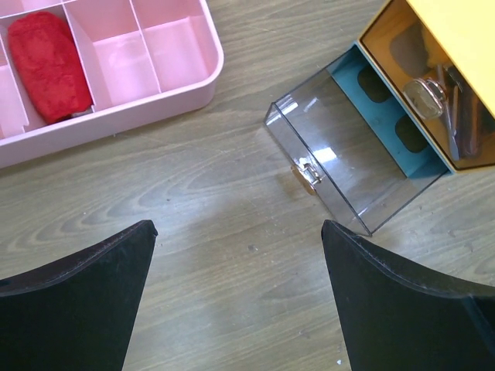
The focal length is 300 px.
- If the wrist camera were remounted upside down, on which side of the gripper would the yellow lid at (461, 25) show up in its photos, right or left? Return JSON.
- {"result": "left"}
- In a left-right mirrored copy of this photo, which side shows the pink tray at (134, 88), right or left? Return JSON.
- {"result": "right"}
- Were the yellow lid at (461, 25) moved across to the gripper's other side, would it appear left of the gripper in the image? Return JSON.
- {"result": "yes"}
